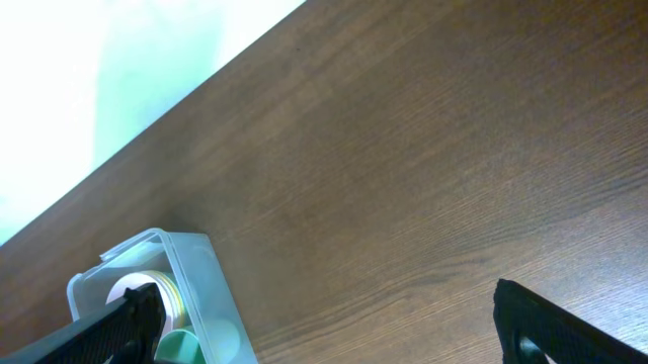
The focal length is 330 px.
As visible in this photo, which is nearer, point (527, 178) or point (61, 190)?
point (527, 178)

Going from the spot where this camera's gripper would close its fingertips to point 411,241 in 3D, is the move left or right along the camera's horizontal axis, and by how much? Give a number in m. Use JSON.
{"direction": "right", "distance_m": 0.108}

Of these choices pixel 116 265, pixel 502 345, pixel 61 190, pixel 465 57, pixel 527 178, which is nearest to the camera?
pixel 502 345

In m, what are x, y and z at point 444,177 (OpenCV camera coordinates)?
(0.146, -0.004, 0.387)

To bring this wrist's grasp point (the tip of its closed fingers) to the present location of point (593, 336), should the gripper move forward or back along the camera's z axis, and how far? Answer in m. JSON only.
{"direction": "back", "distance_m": 0.035}

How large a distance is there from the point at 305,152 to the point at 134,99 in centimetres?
27.9

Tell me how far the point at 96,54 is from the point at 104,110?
0.11 metres

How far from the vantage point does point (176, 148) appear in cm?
53.2

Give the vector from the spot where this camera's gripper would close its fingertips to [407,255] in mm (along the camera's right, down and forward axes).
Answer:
(104, 54, 298)

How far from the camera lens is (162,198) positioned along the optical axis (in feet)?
1.74

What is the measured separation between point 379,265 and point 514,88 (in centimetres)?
25.9

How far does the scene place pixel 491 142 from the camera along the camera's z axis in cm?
37.4

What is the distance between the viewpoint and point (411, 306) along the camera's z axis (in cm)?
38.5

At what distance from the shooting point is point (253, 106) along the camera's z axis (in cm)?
49.0

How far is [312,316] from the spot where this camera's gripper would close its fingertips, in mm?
359

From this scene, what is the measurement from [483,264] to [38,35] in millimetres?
552

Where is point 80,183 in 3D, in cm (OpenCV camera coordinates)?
(-44.5, 0.5, 60.2)

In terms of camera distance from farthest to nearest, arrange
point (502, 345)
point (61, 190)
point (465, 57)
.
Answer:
point (61, 190), point (465, 57), point (502, 345)

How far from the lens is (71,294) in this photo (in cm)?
44.1

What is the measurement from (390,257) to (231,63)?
37.4cm

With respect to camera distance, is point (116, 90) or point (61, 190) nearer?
point (116, 90)

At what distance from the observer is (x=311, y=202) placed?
44.2 cm

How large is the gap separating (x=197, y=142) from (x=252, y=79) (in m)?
0.13

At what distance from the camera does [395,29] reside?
1.402 ft

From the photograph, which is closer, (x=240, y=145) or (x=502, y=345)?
(x=502, y=345)

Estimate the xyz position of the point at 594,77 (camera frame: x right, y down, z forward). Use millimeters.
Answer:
(291, -110, 346)

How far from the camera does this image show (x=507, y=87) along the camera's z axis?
1.227ft
